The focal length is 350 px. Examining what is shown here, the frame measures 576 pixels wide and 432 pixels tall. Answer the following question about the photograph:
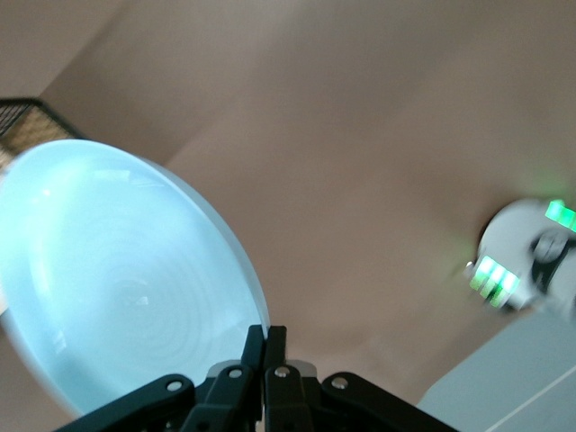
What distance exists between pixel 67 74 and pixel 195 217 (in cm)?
42.4

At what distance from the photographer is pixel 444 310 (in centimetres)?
69.7

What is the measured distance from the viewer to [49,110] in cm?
46.1

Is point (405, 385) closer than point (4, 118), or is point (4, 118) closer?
point (4, 118)

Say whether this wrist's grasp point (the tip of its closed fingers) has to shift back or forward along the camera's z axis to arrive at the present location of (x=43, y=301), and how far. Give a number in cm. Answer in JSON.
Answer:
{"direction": "forward", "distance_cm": 3.3}

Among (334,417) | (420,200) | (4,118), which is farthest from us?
(420,200)

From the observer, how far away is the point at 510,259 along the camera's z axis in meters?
0.577

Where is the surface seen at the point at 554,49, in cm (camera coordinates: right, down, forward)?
(40.6, -25.9, 53.0)

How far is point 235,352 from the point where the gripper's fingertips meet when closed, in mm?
23

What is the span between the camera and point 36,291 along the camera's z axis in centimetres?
19.4

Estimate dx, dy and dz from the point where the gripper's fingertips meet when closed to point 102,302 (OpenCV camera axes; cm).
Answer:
(-9.5, -1.2, 3.1)

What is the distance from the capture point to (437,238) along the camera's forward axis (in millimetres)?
629

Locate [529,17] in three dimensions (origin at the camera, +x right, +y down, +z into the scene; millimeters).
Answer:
(351, -293, 507)

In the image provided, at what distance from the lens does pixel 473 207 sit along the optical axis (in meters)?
0.617

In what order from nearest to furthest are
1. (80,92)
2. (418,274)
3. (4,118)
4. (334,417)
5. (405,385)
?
(334,417) → (4,118) → (80,92) → (418,274) → (405,385)

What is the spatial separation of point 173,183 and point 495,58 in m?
0.567

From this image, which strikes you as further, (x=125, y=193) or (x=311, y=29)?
(x=311, y=29)

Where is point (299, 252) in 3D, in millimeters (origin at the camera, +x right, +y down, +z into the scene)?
(15, 60, 599)

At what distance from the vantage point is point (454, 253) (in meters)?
0.648

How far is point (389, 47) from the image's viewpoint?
1.625 feet

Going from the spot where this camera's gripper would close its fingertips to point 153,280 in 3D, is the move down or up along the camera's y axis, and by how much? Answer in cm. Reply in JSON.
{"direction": "up", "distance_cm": 2.7}

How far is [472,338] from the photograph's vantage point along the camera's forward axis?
2.429 ft

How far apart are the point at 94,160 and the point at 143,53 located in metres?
0.367

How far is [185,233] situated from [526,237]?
1.977 ft

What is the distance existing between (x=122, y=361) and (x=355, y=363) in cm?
60.4

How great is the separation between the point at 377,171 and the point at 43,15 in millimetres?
496

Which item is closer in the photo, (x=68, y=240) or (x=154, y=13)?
(x=68, y=240)
